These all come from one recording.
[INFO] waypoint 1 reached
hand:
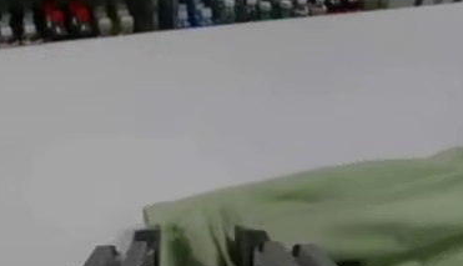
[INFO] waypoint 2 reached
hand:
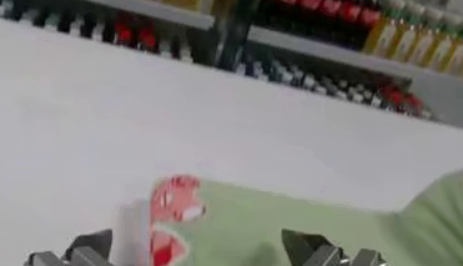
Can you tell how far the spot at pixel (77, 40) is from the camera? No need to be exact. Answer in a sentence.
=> That's 53 centimetres.
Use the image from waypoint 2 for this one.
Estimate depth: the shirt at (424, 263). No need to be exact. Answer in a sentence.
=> It's 35 centimetres away.
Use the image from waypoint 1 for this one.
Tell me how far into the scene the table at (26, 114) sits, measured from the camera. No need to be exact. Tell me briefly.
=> 38 centimetres, roughly.
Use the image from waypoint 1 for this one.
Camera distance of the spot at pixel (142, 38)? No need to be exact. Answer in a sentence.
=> That's 56 centimetres.
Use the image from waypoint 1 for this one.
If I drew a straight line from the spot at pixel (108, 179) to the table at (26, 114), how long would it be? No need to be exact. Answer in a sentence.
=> The distance is about 13 centimetres.
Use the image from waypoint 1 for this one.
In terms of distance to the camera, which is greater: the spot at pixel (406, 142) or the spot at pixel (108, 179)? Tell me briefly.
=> Looks like the spot at pixel (406, 142).
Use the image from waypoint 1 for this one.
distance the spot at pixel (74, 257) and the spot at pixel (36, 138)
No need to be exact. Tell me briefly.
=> Approximately 14 centimetres.
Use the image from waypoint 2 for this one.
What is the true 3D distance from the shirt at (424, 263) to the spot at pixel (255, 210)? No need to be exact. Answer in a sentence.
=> My estimate is 14 centimetres.
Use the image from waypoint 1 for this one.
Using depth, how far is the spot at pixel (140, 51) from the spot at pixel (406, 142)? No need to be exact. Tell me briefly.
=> About 32 centimetres.
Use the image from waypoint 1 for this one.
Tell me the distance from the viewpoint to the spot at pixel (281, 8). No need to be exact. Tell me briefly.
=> Depth: 146 centimetres.
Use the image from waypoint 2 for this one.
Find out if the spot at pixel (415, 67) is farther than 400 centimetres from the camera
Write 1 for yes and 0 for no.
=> 0
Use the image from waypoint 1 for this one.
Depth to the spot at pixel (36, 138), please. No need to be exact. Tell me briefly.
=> Looks like 35 centimetres.
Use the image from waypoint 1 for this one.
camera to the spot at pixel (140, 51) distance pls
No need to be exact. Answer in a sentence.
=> I'd say 52 centimetres.
